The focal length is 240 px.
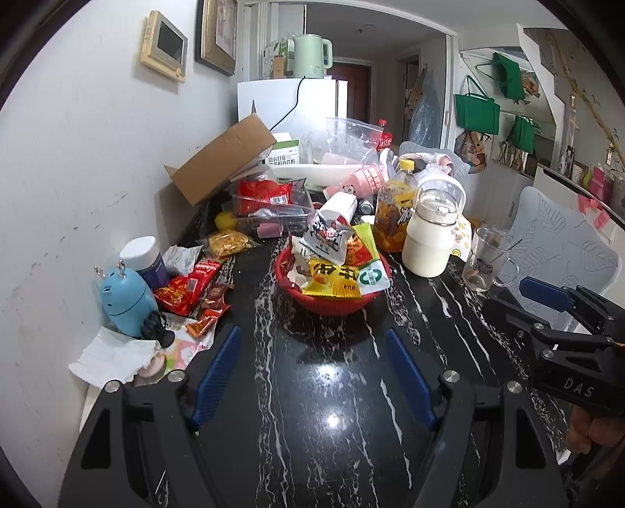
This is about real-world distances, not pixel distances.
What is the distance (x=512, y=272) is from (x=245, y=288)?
0.766m

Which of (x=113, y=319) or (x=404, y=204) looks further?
(x=404, y=204)

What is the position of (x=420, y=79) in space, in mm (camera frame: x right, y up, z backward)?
(1102, 1881, -1701)

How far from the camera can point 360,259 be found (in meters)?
0.339

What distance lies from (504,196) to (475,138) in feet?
1.868

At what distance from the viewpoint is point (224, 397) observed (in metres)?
0.248

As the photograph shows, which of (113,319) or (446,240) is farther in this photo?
(446,240)

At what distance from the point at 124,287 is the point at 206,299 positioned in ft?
0.460

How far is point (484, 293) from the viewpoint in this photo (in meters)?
0.396

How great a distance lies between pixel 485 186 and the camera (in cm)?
176.9

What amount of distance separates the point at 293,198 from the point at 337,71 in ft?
12.035

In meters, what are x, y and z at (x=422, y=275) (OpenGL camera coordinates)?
(0.217, -0.020, -0.433)

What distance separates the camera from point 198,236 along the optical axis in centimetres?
56.5

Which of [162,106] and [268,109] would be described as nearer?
[162,106]

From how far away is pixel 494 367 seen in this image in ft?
0.858

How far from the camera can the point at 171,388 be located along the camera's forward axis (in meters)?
0.067

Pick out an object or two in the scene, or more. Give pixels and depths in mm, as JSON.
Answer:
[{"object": "red basket", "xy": [332, 301], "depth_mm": 304}, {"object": "marble table", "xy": [312, 390], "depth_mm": 263}]

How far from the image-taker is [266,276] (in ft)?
1.451
